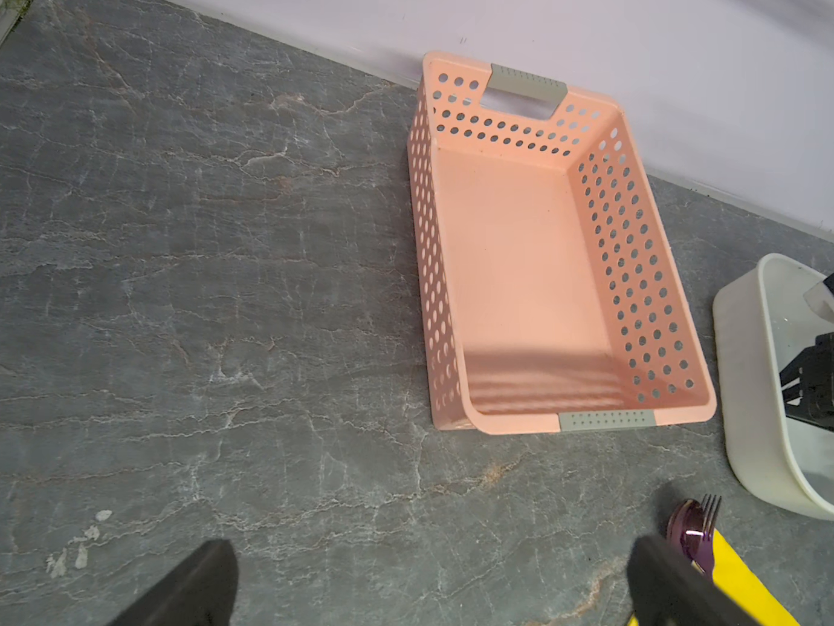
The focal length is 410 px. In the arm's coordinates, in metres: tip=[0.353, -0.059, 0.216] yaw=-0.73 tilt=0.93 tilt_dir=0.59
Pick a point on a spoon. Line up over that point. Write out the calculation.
Spoon: at (685, 534)
Where the gripper would land: (321, 543)
Error right in the picture ≈ 0.294 m
Error up in the picture ≈ 0.001 m
Picture right, in the arm's axes = (cos(yaw), sin(yaw)) = (cos(-0.73), sin(-0.73)) = (0.745, -0.667)
Picture up, in the arm's axes = (-sin(yaw), cos(yaw)) = (0.667, 0.745)
Move = error right · picture right + error up · picture up = 0.294 · (0.745, -0.667) + 0.001 · (0.667, 0.745) = (0.220, -0.195) m
Goal = tip + move = (0.353, -0.059) + (0.220, -0.195) = (0.573, -0.254) m
Distance to move = √(0.220² + (-0.195)²) = 0.294 m
Lined up before the move (within 0.02 m)? 0.294 ≥ 0.02, so no
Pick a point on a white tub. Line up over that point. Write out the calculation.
White tub: at (741, 415)
Where the gripper would land: (321, 543)
Error right in the picture ≈ 0.384 m
Error up in the picture ≈ 0.098 m
Picture right, in the arm's axes = (cos(yaw), sin(yaw)) = (cos(-0.73), sin(-0.73)) = (0.745, -0.667)
Picture up, in the arm's axes = (-sin(yaw), cos(yaw)) = (0.667, 0.745)
Move = error right · picture right + error up · picture up = 0.384 · (0.745, -0.667) + 0.098 · (0.667, 0.745) = (0.351, -0.183) m
Goal = tip + move = (0.353, -0.059) + (0.351, -0.183) = (0.704, -0.242) m
Distance to move = √(0.351² + (-0.183)²) = 0.396 m
Lined up before the move (within 0.02 m)? 0.396 ≥ 0.02, so no
